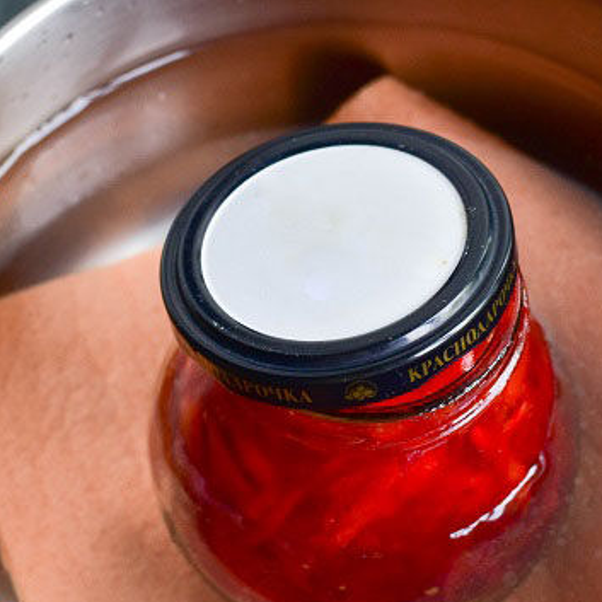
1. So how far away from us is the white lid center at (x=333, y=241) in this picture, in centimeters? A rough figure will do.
About 39 centimeters.
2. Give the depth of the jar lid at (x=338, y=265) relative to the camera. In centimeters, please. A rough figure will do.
It's about 38 centimeters away.
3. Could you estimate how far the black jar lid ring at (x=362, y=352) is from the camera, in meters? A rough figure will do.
0.36 meters, roughly.
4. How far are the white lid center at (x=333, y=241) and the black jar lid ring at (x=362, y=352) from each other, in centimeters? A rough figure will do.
Around 3 centimeters, point to point.
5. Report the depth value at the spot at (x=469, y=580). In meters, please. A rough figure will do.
It's 0.42 meters away.
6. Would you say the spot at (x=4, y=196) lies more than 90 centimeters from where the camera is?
nope
